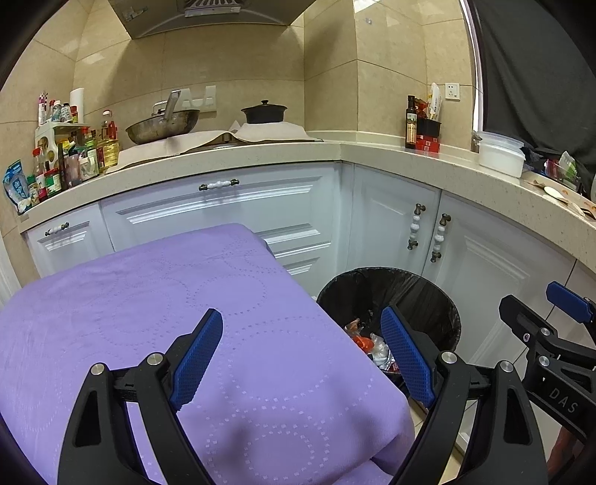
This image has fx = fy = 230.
depth of point x=361, y=201
=> 0.721 m
How far away does point x=251, y=394 sit from the point where this was shot?
=> 0.178 m
Quick check: how far is point x=331, y=58 from point x=361, y=201?
=> 0.729 m
